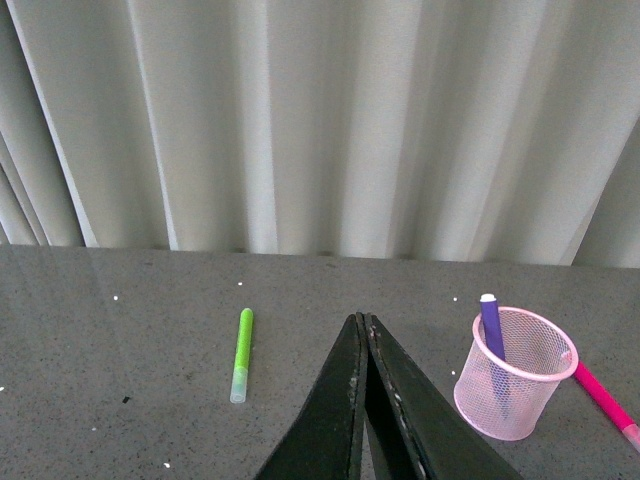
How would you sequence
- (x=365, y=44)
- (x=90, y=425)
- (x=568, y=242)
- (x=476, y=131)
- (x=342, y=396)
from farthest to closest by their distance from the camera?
(x=568, y=242)
(x=476, y=131)
(x=365, y=44)
(x=90, y=425)
(x=342, y=396)

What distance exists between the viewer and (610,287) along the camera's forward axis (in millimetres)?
614

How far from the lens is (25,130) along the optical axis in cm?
53.7

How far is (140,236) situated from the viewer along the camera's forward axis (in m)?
0.681

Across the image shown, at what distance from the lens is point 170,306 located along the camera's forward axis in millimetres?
529

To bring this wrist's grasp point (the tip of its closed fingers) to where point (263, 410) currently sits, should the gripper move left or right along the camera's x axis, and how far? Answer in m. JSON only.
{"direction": "left", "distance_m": 0.065}

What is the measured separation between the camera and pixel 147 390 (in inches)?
16.20

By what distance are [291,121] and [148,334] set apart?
32.6 centimetres

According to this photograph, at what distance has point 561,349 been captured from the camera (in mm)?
362

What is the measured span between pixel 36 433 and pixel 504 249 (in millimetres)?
690

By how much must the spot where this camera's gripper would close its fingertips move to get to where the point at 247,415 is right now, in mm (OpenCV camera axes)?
(-80, 146, 291)

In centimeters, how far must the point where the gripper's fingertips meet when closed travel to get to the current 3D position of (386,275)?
52.2

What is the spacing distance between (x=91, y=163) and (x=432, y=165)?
0.503 metres

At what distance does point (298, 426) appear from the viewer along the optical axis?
0.063 meters

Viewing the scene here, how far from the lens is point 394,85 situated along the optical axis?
1.648ft

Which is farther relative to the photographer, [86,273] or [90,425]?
[86,273]

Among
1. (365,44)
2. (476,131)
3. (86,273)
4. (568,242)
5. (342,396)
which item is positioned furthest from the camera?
(568,242)

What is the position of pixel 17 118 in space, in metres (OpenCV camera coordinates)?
(-0.403, -0.170, 0.527)

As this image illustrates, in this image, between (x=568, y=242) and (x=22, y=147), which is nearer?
(x=22, y=147)

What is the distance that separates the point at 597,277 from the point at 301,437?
28.80 inches

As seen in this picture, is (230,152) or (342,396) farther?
(230,152)

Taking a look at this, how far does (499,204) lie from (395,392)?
24.53 inches

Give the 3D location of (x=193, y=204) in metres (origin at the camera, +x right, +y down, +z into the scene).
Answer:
(-0.193, -0.063, 0.610)

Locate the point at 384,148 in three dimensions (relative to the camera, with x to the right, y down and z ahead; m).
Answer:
(0.089, -0.134, 0.549)

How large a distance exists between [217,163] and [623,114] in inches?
21.98

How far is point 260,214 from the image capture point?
61.6cm

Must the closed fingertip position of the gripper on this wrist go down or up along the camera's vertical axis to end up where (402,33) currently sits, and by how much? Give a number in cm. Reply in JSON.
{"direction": "up", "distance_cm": 27.3}
